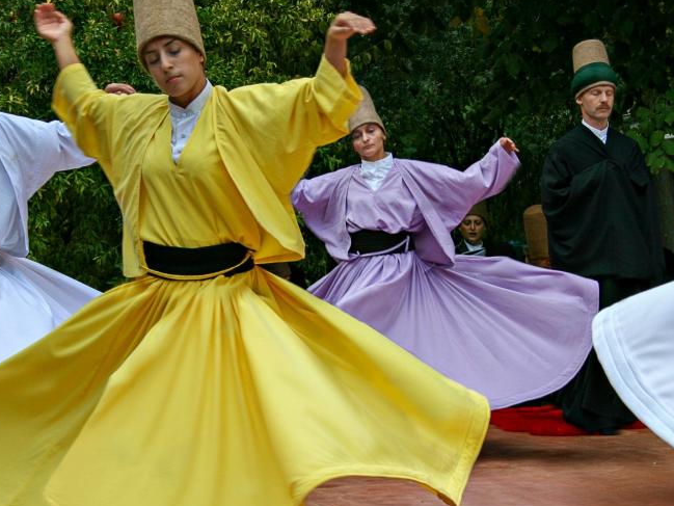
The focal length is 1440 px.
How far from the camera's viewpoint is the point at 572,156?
8.65 metres

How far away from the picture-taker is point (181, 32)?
5.00m

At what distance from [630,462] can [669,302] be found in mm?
2507

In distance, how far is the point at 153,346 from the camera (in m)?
4.60

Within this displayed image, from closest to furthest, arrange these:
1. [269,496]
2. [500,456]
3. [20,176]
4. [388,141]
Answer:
[269,496] < [20,176] < [500,456] < [388,141]

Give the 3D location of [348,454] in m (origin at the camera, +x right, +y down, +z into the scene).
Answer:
(0.03, 0.59, 4.23)

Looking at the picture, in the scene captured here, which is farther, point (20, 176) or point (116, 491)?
point (20, 176)

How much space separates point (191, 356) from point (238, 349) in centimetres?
15

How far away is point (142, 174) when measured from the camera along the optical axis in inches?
193

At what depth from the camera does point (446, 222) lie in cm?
823

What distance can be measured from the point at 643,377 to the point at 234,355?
1504 millimetres

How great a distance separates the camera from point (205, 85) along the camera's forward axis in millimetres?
5047

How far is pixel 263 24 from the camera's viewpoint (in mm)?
11653

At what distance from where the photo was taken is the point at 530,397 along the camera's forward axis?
7828 millimetres

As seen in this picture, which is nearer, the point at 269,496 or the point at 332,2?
the point at 269,496

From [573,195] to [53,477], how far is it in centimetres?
494

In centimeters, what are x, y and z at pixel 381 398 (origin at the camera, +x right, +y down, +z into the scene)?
(14, 47, 466)

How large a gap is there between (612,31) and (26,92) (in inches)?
175

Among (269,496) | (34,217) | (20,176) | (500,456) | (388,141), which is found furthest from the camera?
(388,141)

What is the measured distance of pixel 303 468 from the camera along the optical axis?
4094 mm

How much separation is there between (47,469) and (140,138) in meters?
1.18

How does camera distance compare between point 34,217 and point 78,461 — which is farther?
point 34,217

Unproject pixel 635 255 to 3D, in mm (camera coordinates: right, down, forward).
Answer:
(1747, 12, 8471)
